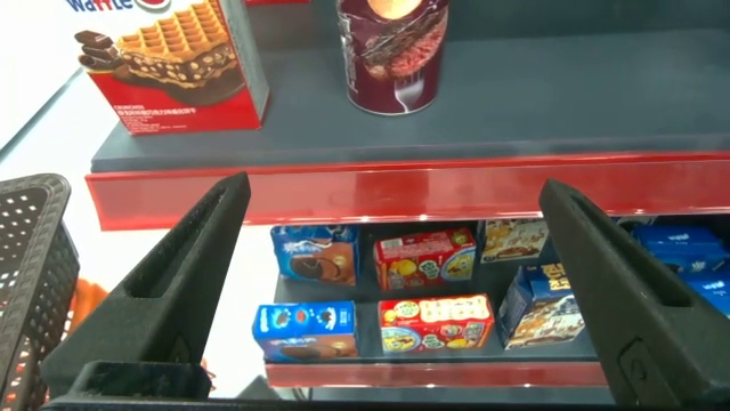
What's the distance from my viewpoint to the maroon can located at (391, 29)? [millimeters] 211 mm
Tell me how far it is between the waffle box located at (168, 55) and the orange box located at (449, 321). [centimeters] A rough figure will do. 42 cm
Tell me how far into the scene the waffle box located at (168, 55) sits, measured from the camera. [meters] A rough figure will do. 0.22 m
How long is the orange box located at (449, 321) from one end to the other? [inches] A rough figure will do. 6 in
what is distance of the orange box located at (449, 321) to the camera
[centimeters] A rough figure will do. 48 cm
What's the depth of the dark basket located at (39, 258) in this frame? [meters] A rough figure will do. 0.28 m
